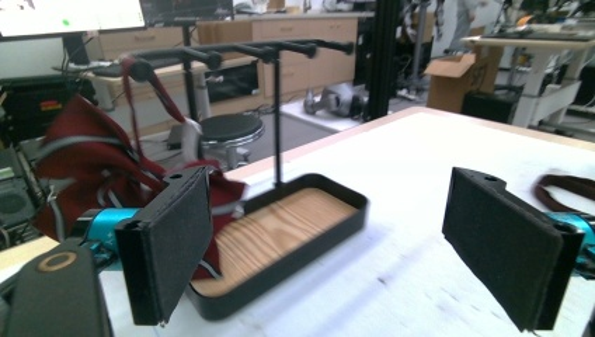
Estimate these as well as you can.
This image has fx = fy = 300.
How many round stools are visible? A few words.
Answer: One stool
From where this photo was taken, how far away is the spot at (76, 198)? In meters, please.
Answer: 0.21 m
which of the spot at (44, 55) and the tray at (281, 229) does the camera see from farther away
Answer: the spot at (44, 55)
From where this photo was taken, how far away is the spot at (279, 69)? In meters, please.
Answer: 0.30 m
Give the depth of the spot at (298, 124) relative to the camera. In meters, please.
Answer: 2.61 m
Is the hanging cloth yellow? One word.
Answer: No
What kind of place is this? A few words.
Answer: A lab or workshop
